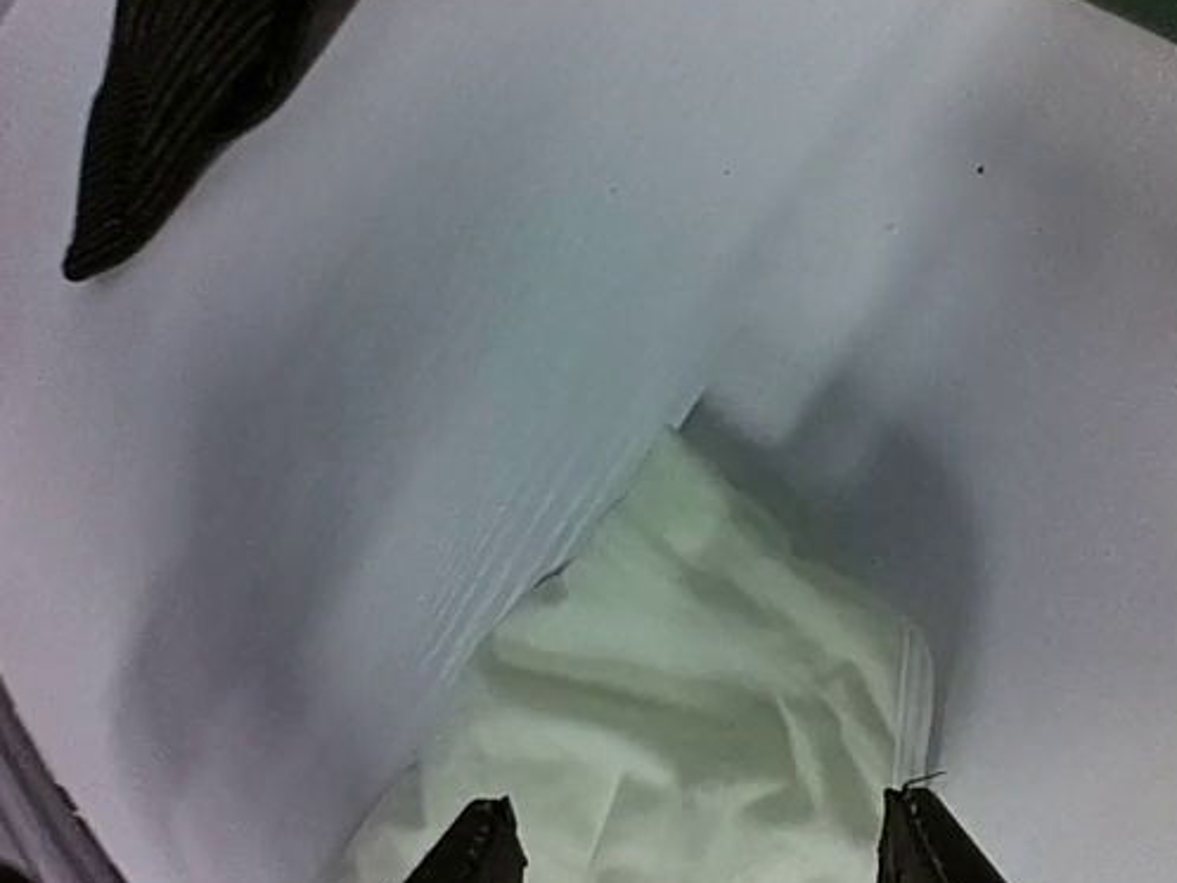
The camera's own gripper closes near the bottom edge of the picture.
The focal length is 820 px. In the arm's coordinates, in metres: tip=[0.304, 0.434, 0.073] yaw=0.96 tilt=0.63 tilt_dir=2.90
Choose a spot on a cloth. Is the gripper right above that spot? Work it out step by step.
Cloth: pixel (697, 713)
Going straight down, the gripper lands at: (786, 713)
Error right in the image ~ -0.019 m
Error up in the image ~ -0.001 m
Image right, in the arm's axes = (cos(yaw), sin(yaw)) = (cos(0.96), sin(0.96)) = (0.574, 0.819)
Image up, in the arm's axes = (-sin(yaw), cos(yaw)) = (-0.819, 0.574)
Move = error right * image right + error up * image up = -0.019 * (0.574, 0.819) + (-0.001) * (-0.819, 0.574) = (-0.010, -0.016) m
Goal = tip + move = (0.304, 0.434) + (-0.010, -0.016) = (0.294, 0.418) m
Length of the move = sqrt((-0.010)**2 + (-0.016)**2) = 0.019 m
Lined up (within 0.02 m)? 0.019 < 0.02, so yes
